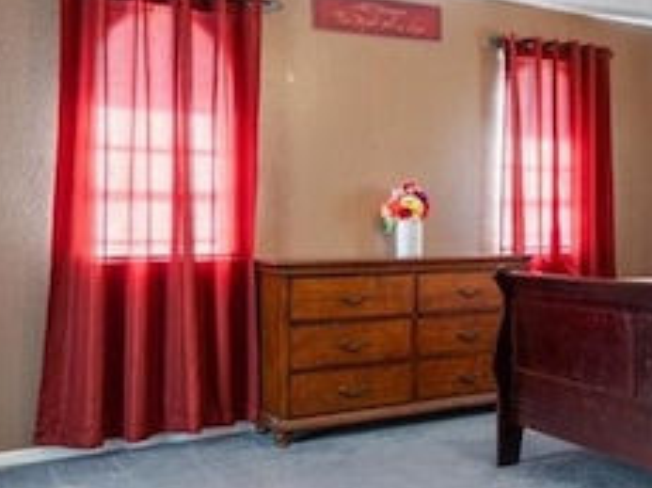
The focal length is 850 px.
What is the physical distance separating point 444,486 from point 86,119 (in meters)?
2.32

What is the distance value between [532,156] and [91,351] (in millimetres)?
2722

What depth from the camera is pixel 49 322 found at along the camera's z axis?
4.23 metres

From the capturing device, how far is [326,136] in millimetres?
4819

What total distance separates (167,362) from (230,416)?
0.41 meters

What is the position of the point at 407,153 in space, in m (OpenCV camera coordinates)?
(0.50, -0.53, 5.00)

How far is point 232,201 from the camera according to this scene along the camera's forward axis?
4.51 metres

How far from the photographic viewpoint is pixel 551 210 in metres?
5.27

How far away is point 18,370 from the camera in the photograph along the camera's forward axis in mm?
4278

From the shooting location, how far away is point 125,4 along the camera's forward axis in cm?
433

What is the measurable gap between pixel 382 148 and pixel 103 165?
1.49 meters

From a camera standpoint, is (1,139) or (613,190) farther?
(613,190)

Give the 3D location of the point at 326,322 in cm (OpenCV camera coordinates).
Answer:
(3, 38, 427)

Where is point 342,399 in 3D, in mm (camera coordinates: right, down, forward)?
(109, 764, 4309)

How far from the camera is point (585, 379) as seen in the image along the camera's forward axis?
3.16 metres

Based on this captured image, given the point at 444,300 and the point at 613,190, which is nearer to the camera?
the point at 444,300

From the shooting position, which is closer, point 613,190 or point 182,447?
point 182,447

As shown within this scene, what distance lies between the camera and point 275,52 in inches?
185

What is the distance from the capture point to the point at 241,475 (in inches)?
149

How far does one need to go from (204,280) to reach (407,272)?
100 cm

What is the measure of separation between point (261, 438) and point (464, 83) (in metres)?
2.35
